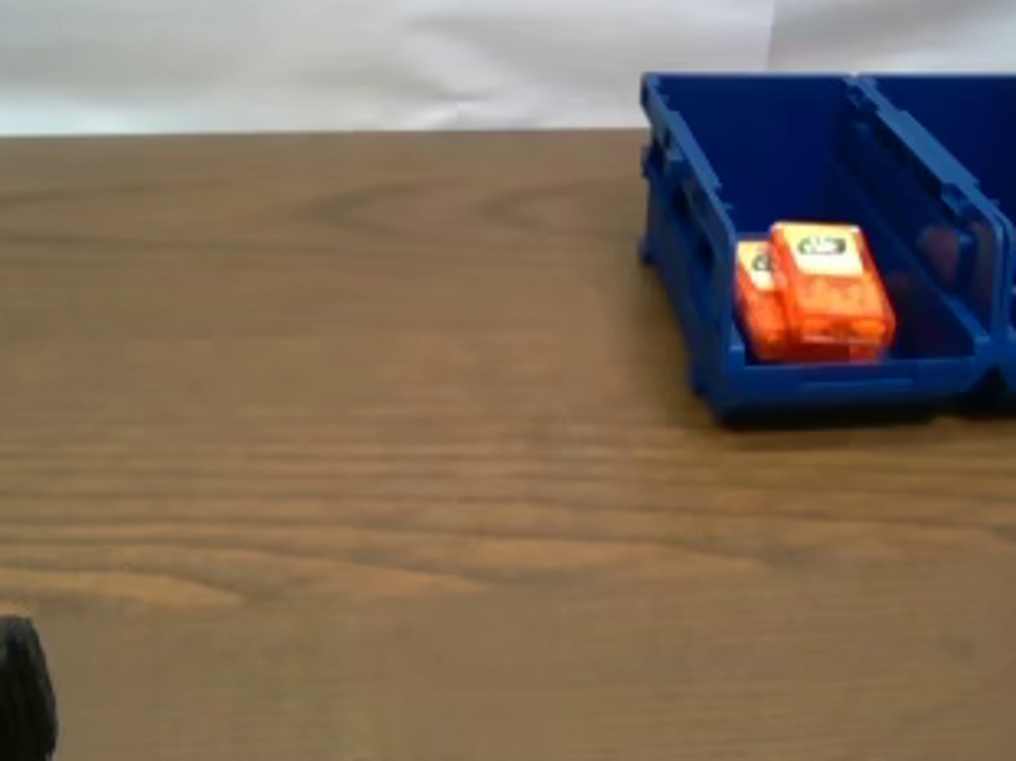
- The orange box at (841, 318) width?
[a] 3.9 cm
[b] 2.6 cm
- a
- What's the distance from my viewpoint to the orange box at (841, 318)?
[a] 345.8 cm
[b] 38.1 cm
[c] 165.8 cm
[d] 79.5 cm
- b
